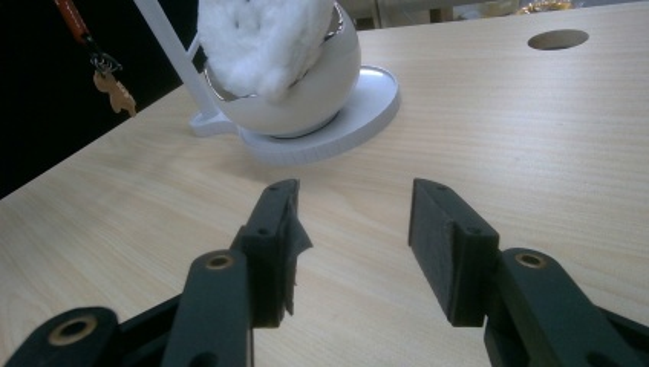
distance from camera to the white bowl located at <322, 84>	10in
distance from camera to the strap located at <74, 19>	12in
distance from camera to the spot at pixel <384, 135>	11in
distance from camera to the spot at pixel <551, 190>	7in
